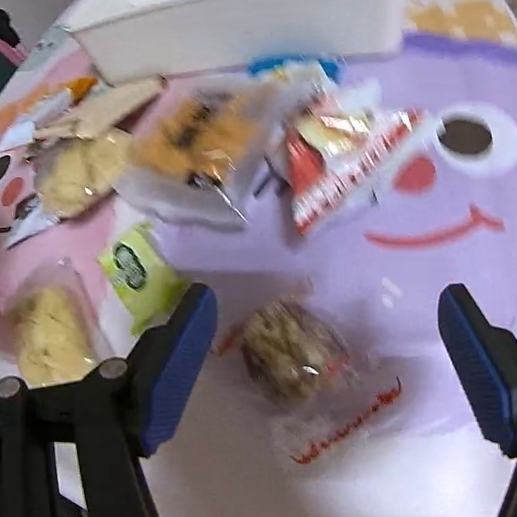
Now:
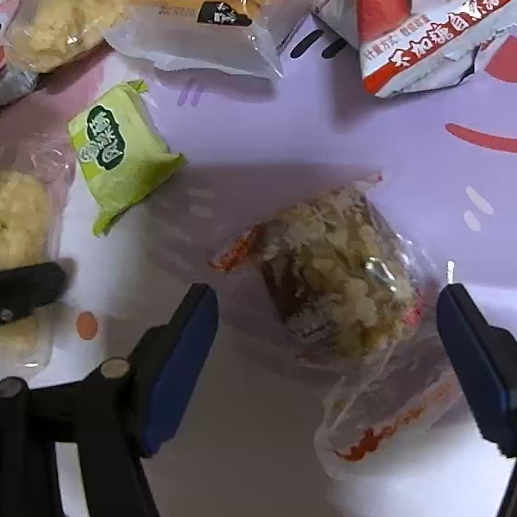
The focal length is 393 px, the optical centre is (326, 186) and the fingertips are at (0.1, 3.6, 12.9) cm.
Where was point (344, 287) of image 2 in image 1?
[276, 360]
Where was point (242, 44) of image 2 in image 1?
[217, 199]
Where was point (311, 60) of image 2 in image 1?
[267, 198]
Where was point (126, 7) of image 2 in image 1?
[126, 163]
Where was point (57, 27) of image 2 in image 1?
[77, 182]
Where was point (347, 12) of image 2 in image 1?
[287, 165]
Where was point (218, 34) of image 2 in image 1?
[200, 192]
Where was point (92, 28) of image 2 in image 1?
[102, 179]
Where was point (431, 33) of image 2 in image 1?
[339, 186]
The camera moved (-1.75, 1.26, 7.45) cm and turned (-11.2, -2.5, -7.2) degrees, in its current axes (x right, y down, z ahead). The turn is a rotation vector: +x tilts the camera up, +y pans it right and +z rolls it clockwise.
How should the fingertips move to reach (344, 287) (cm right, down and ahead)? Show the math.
Match in image 1: (276, 360)
Lens distortion: too large to triangulate
Depth by eye: about 10.1 cm
Right of the camera = (x - centre x) * depth / focal length = (344 - 326) * 10.1 / 393 = 0.5 cm
Down from the camera = (y - centre y) * depth / focal length = (287 - 186) * 10.1 / 393 = 2.6 cm
Offset = (right, down, depth) - fingertips = (0.5, 2.6, 10.1) - (0.1, 3.6, 12.9) = (0.4, -1.0, -2.8) cm
Between the fingers? maybe
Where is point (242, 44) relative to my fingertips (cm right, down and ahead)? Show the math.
Match in image 1: (217, 199)
Lens distortion: too large to triangulate
Depth by eye: about 14.3 cm
Right of the camera: about -3.3 cm
Down from the camera: about -5.5 cm
Offset = (right, down, depth) - fingertips = (-3.3, -5.5, 14.3) - (0.1, 3.6, 12.9) = (-3.4, -9.1, 1.4) cm
Between the fingers? no
